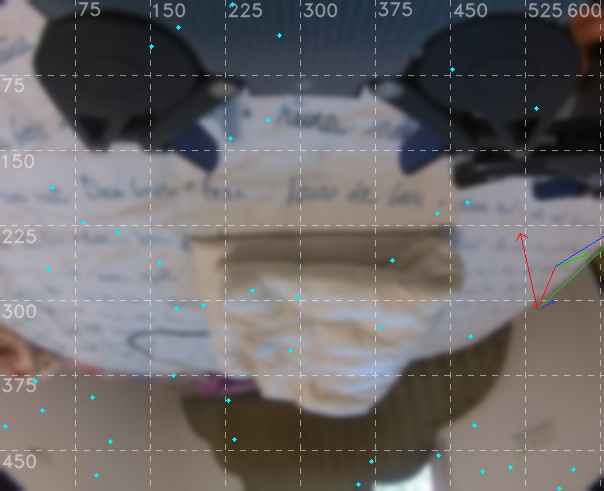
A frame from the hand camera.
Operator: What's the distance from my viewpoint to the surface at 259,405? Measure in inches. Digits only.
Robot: 53.7
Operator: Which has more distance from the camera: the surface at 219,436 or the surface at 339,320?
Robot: surface at 219,436
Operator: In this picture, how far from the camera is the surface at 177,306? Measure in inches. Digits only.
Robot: 13.3
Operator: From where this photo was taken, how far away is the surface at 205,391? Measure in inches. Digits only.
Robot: 36.3
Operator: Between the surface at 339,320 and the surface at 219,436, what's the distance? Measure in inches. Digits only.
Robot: 69.1
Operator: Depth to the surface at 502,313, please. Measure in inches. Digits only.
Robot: 22.3
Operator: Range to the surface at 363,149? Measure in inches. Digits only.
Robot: 7.3
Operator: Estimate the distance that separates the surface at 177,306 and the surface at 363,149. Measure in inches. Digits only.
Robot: 11.8
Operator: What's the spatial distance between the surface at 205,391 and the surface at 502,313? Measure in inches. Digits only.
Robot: 40.9
